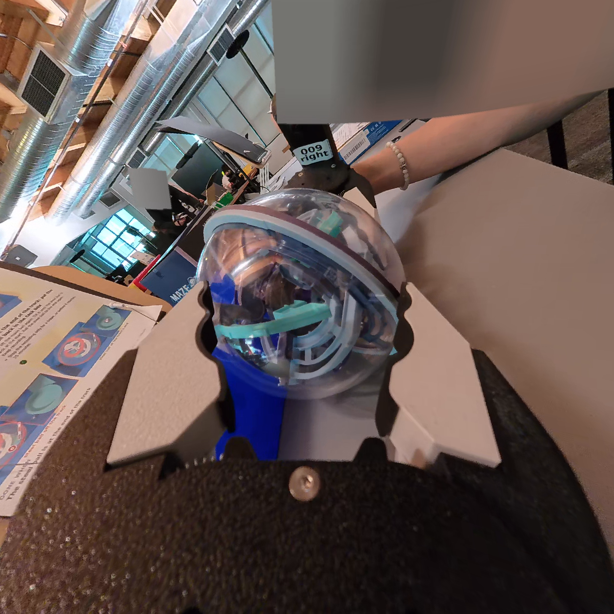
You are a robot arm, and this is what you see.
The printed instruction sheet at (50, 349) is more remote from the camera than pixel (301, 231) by 223 mm.
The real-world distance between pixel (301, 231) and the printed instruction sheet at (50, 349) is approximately 419 mm.
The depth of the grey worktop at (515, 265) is 201 mm.
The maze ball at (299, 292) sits 137 mm from the camera.
